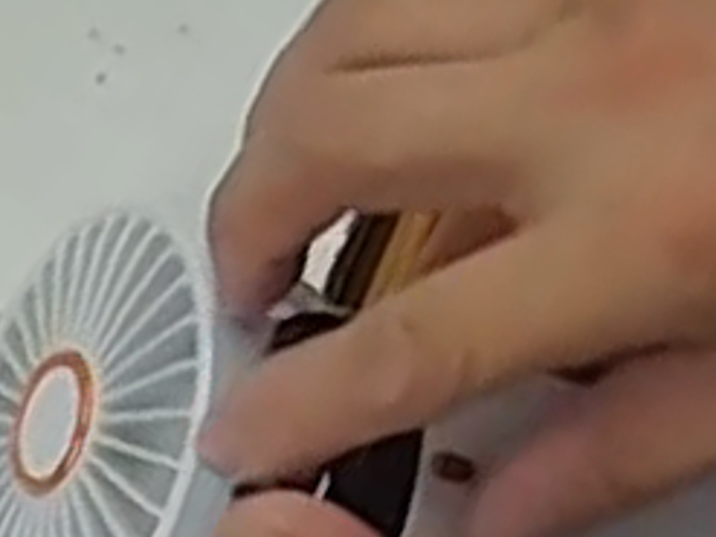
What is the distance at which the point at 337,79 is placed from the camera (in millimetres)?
303

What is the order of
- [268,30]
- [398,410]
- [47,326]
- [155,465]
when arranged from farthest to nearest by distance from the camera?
[268,30], [47,326], [155,465], [398,410]

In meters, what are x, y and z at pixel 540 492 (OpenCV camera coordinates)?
(0.030, 0.036, 0.316)

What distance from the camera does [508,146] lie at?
11.46 inches

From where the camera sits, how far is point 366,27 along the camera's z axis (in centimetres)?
31.2

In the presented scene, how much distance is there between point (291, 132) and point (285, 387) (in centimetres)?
4.0

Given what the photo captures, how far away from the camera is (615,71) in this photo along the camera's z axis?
292 mm

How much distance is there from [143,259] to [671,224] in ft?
0.390

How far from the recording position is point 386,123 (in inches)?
11.69

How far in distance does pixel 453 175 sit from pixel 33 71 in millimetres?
182

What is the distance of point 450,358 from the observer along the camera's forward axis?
29.0cm

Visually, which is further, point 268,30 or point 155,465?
point 268,30

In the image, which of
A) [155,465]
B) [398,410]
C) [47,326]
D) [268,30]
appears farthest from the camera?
[268,30]

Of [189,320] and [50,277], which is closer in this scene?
[189,320]

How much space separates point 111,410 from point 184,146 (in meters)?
0.107

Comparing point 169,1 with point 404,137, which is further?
point 169,1

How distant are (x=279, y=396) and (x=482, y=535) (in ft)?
0.141

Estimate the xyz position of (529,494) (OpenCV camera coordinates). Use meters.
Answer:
(0.028, 0.037, 0.316)

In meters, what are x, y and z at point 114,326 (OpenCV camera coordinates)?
(-0.044, 0.011, 0.361)

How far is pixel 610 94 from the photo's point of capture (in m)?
0.289

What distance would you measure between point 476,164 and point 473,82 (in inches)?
0.50

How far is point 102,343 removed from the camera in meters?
0.363

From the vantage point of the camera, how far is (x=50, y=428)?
1.191 feet
